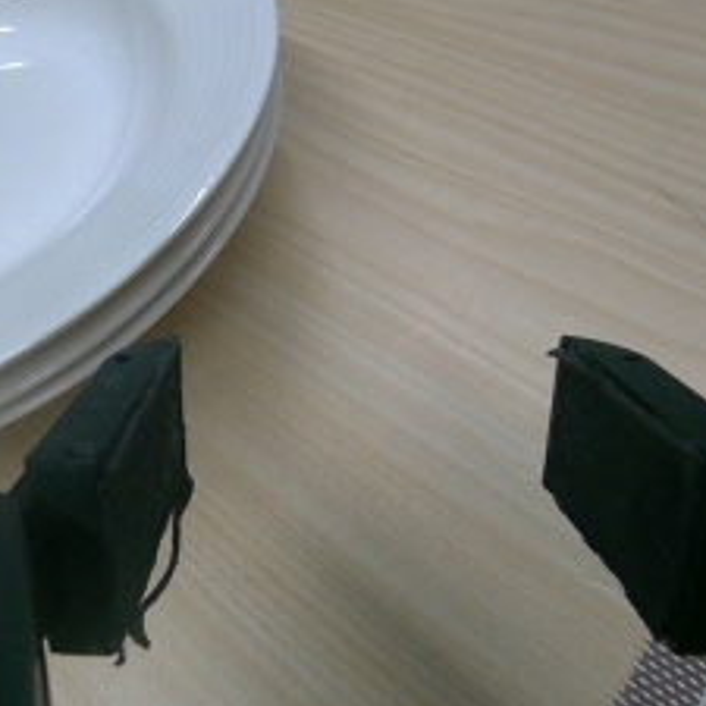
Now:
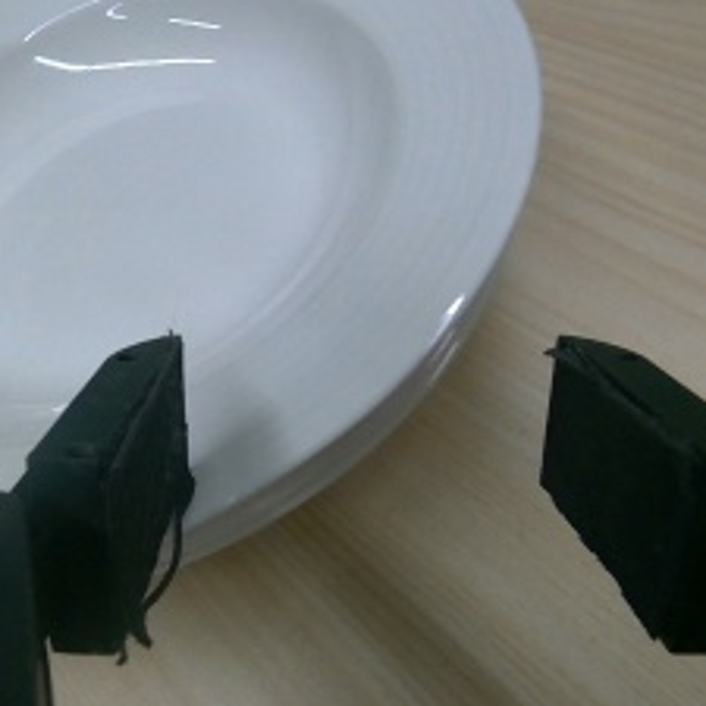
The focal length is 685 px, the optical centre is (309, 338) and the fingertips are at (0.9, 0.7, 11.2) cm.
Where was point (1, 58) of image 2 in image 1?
out of view
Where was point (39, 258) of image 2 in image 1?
out of view
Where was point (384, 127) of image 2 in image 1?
[170, 80]
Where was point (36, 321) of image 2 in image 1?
out of view
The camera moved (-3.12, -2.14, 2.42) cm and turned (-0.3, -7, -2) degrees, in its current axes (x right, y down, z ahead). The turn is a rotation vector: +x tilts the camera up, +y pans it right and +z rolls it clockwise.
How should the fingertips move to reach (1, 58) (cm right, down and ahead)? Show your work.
Match in image 1: out of view, so can't triangulate
Depth ~ 21.6 cm
Right of the camera = (x - centre x) * depth / focal length = (1 - 309) * 21.6 / 685 = -9.7 cm
Down from the camera = (y - centre y) * depth / focal length = (58 - 338) * 21.6 / 685 = -8.8 cm
Offset = (right, down, depth) - fingertips = (-9.7, -8.8, 21.6) - (0.9, 0.7, 11.2) = (-10.6, -9.5, 10.4) cm
Would the fingertips close on that exact spot? no
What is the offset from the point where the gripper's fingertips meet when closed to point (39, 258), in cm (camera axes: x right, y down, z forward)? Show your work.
Match in image 1: out of view, so can't triangulate
Depth ~ 20.0 cm
Right of the camera = (x - centre x) * depth / focal length = (39 - 309) * 20.0 / 685 = -7.9 cm
Down from the camera = (y - centre y) * depth / focal length = (258 - 338) * 20.0 / 685 = -2.3 cm
Offset = (right, down, depth) - fingertips = (-7.9, -2.3, 20.0) - (0.9, 0.7, 11.2) = (-8.8, -3.0, 8.8) cm
Would the fingertips close on that exact spot? no
